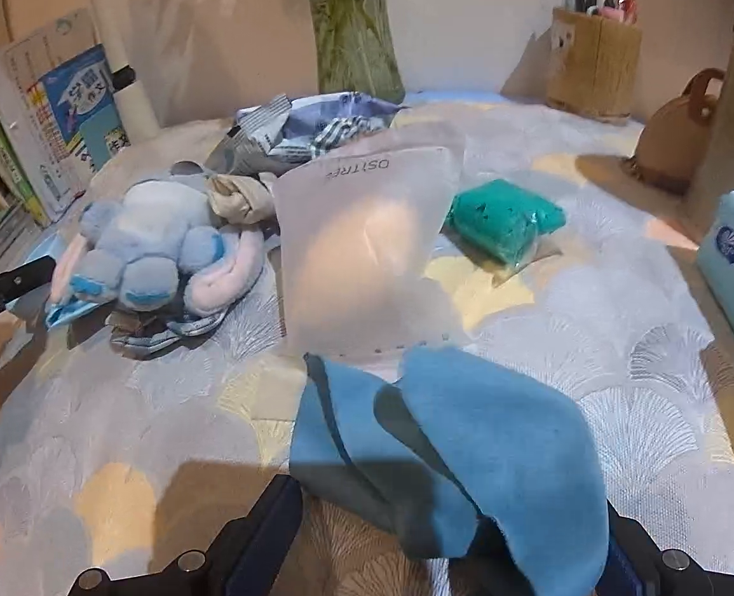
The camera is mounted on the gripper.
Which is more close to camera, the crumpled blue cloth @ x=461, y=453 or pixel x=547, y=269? The crumpled blue cloth @ x=461, y=453
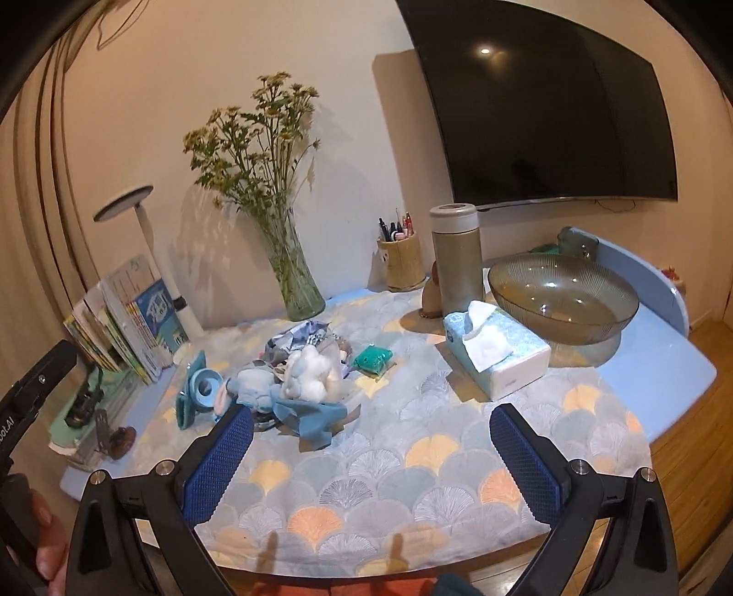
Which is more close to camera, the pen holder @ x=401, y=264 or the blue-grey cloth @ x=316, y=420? The blue-grey cloth
